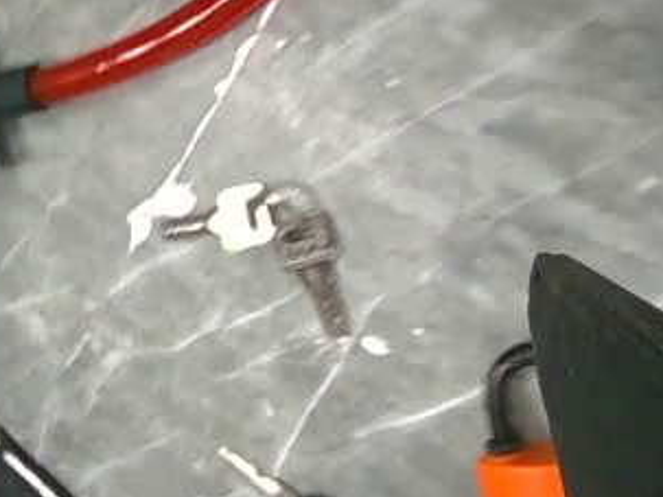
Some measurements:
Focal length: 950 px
Query: quick check: the spot at pixel x=143, y=353 or the spot at pixel x=464, y=99 closer to cam?
Result: the spot at pixel x=464, y=99
Query: What's the z-distance of the spot at pixel x=366, y=460 from the camera in inches? Round it.
Result: 12 in
Query: Length of the straight line joining the spot at pixel x=366, y=460 and the spot at pixel x=298, y=9 in inches? Round it.
Result: 6 in
Query: The spot at pixel x=657, y=456 or the spot at pixel x=298, y=9, which one's closer?
Result: the spot at pixel x=657, y=456
Query: How far is the spot at pixel x=233, y=375 from me, looking through this camera in inches? Round it.
Result: 13 in
Query: Given 20 in, is the spot at pixel x=86, y=36 nearer the camera than that? Return a boolean.
Result: true
